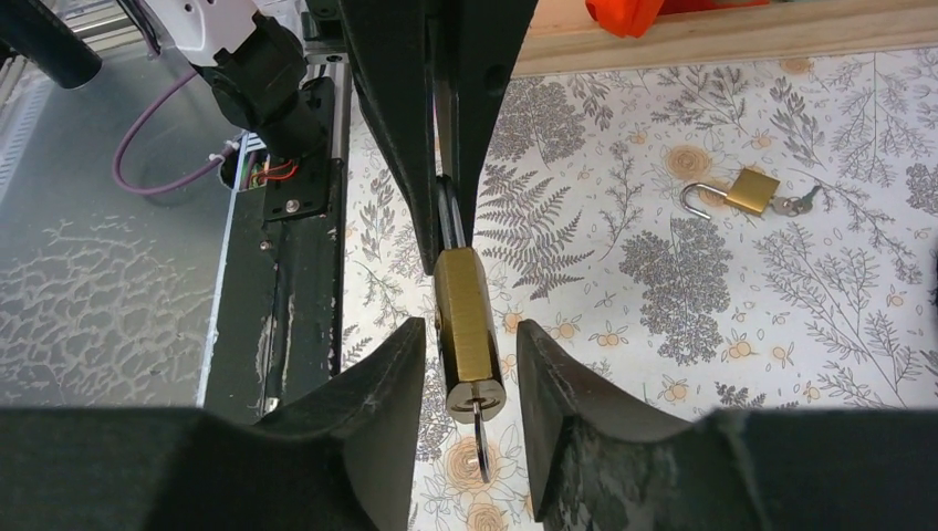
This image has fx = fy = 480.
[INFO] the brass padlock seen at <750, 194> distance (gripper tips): 0.355 m
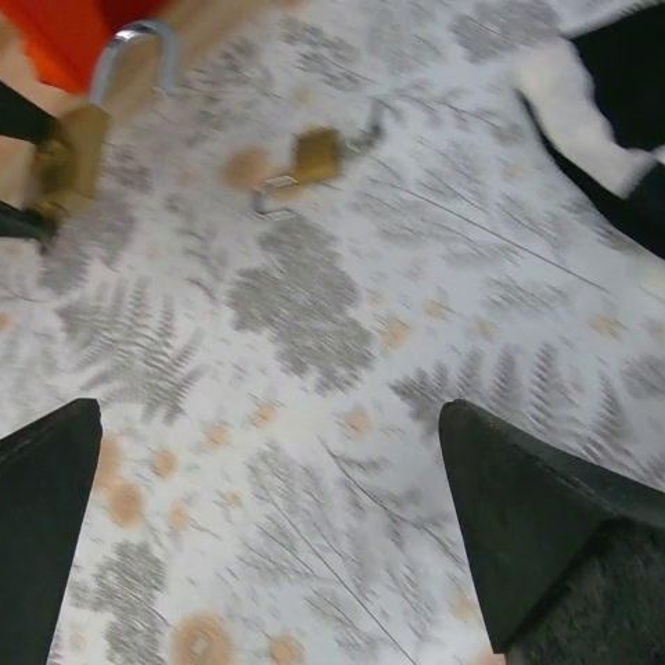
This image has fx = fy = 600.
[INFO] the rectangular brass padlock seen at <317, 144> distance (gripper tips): 0.305 m
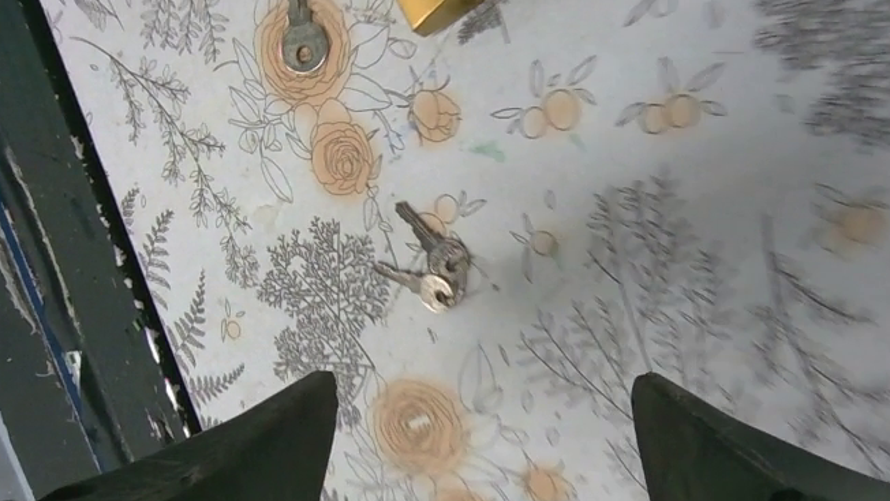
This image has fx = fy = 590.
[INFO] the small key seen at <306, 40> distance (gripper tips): 0.146 m
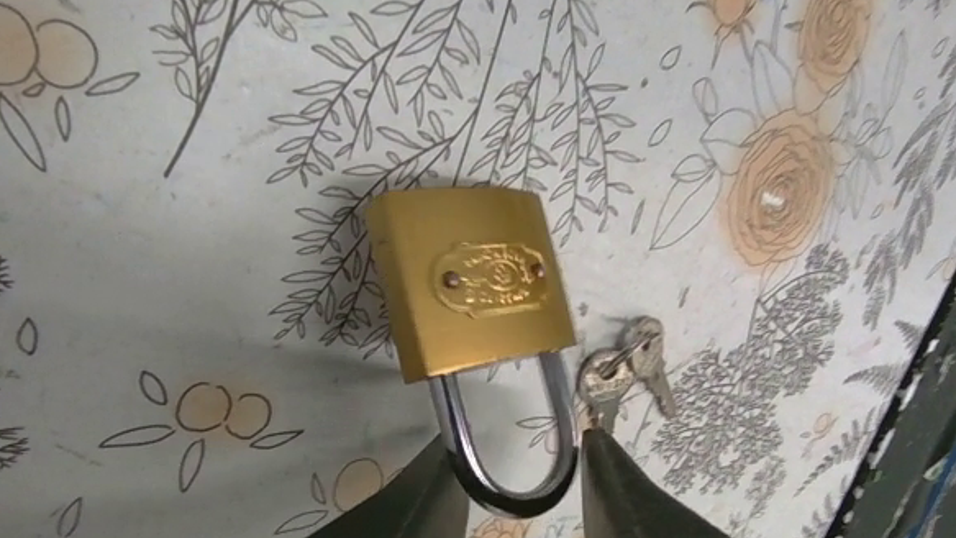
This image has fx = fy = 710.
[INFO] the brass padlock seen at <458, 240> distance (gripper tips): 0.048 m
